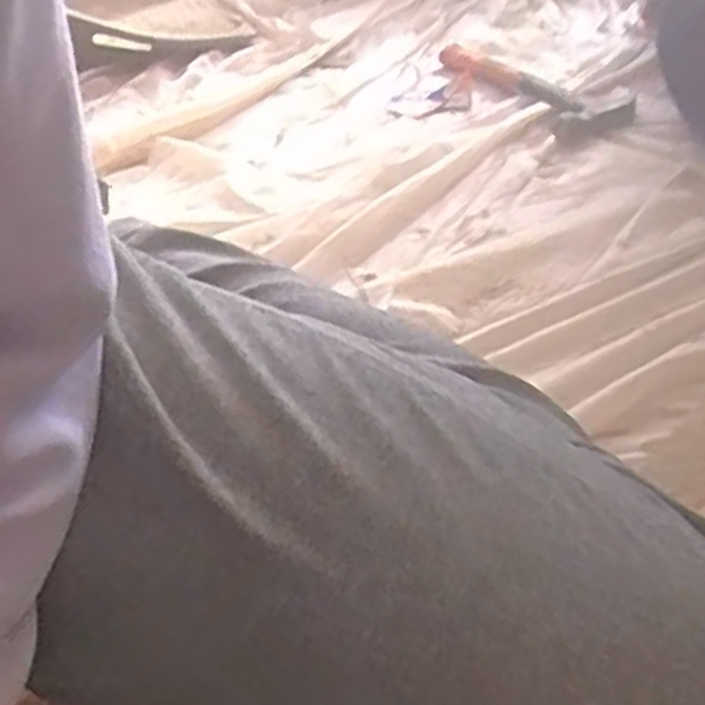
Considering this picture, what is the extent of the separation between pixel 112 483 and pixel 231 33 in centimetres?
117.3

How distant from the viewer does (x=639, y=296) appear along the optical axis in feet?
2.333

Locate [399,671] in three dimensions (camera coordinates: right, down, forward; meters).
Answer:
(0.013, 0.084, 0.244)

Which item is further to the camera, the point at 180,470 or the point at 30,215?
the point at 180,470

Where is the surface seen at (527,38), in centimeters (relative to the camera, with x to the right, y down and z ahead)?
(23.0, -41.2, 116.6)

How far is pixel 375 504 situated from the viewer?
256 millimetres

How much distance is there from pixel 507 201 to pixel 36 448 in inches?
25.72

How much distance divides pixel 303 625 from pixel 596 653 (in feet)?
0.256

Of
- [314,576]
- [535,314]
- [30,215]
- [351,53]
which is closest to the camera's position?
[30,215]

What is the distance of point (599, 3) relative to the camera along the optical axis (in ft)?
4.164

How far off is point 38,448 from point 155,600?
2.21 inches

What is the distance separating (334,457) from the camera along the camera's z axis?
0.263 meters

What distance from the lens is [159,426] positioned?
26.3cm

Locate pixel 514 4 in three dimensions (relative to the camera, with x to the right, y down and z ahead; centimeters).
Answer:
(23.2, -49.7, 126.7)

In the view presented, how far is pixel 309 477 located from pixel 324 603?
0.034m

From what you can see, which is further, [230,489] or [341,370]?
[341,370]

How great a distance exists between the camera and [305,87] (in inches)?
43.03

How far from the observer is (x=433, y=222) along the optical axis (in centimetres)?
82.1

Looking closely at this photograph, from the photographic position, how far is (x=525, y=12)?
1225 millimetres

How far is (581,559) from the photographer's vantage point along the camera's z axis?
25.4 cm

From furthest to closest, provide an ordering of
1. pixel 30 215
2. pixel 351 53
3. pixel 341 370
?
1. pixel 351 53
2. pixel 341 370
3. pixel 30 215

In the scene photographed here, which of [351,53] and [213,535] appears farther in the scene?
[351,53]

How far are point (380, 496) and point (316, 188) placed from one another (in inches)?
25.58
